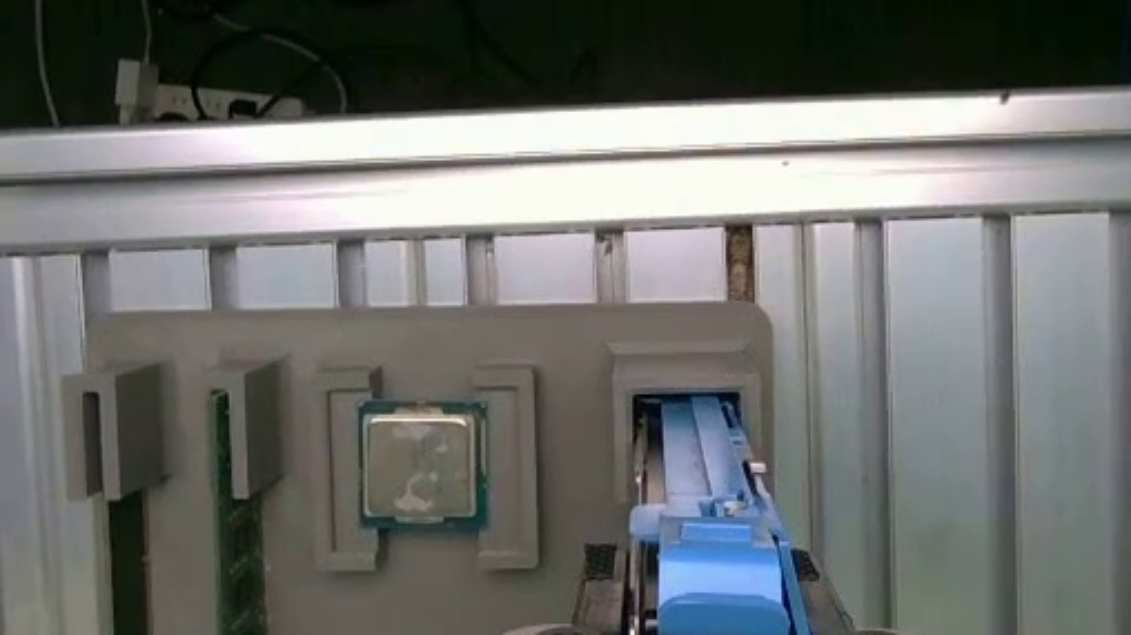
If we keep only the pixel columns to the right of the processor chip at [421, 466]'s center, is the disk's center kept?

yes

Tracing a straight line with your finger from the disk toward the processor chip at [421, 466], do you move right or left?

left

